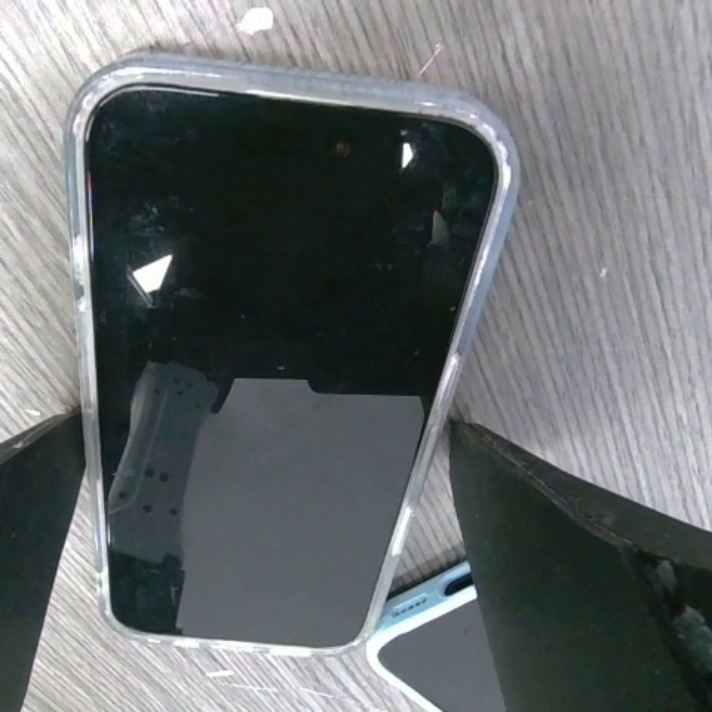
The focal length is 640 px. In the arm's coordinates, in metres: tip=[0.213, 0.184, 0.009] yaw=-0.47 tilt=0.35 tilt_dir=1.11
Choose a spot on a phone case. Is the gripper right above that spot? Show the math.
Phone case: at (160, 70)
Where the gripper would land: (263, 430)
Offset right in the image: about -0.016 m
Offset up in the image: about 0.078 m
Image right, in the arm's axes = (cos(yaw), sin(yaw)) = (cos(-0.47), sin(-0.47)) = (0.892, -0.453)
Image up, in the arm's axes = (-sin(yaw), cos(yaw)) = (0.453, 0.892)
Move = offset right * image right + offset up * image up = -0.016 * (0.892, -0.453) + 0.078 * (0.453, 0.892) = (0.021, 0.077) m
New position = tip + move = (0.213, 0.184) + (0.021, 0.077) = (0.234, 0.261) m
Length of the move = sqrt(0.021^2 + 0.077^2) = 0.080 m
Lined up (within 0.02 m)? 0.080 >= 0.02, so no
